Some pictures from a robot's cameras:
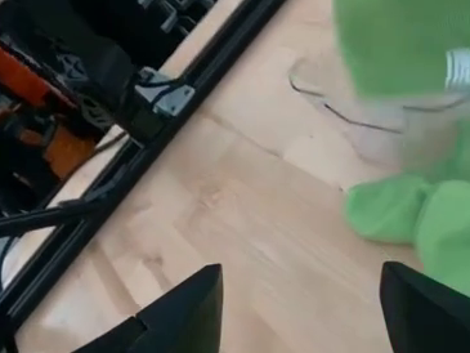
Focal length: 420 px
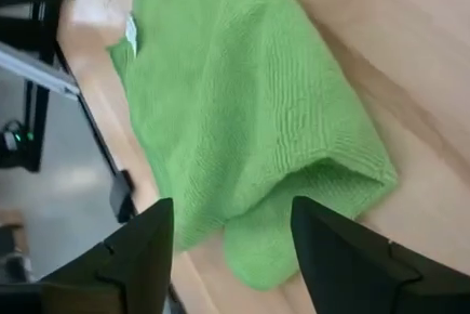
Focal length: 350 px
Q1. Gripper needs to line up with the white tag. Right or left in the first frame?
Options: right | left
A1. right

